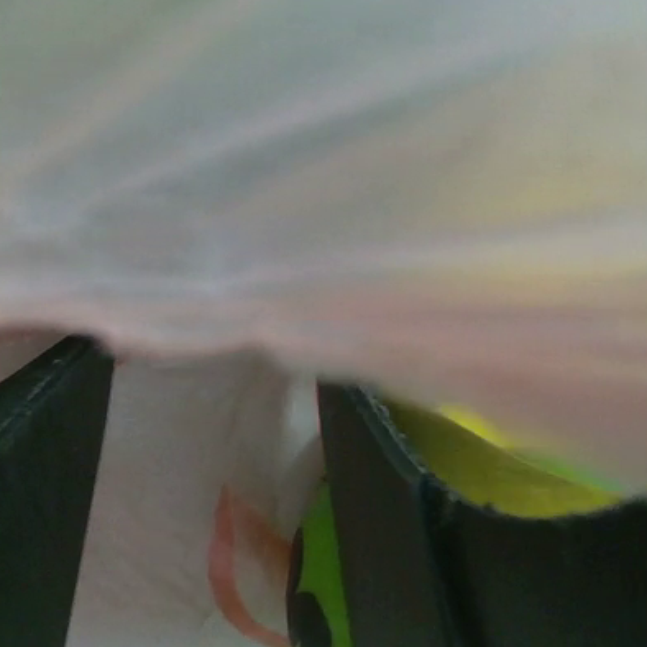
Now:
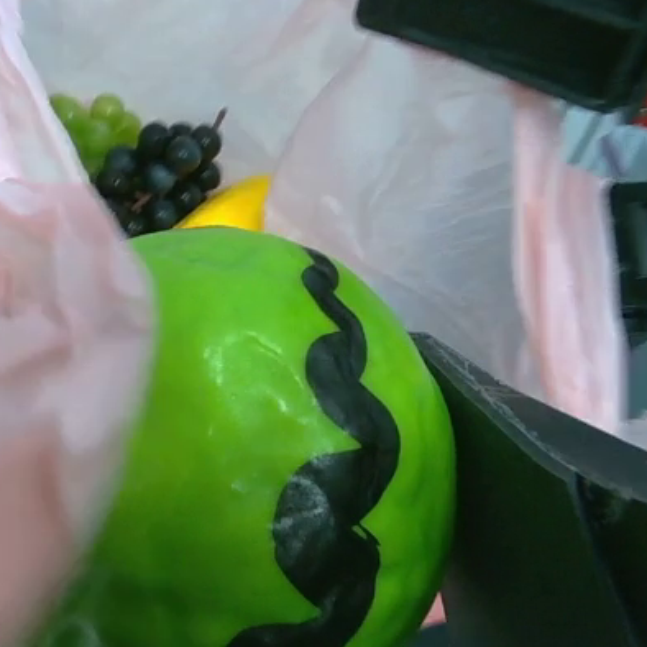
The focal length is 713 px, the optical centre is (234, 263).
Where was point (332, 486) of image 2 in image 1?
moved
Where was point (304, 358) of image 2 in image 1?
moved
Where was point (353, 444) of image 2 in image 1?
moved
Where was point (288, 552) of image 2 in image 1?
moved
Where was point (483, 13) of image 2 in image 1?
moved
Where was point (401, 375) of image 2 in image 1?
moved
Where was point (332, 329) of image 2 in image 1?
moved
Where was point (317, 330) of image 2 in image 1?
moved
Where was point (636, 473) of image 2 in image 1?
on the gripper
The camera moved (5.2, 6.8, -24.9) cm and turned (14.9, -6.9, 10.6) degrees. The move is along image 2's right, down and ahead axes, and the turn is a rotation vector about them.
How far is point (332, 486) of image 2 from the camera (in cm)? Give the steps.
Same point in image 1: it moved, so can't triangulate
Depth by eye ≈ 8.6 cm
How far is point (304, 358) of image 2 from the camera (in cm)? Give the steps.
Same point in image 1: it moved, so can't triangulate
Depth by eye ≈ 9.3 cm
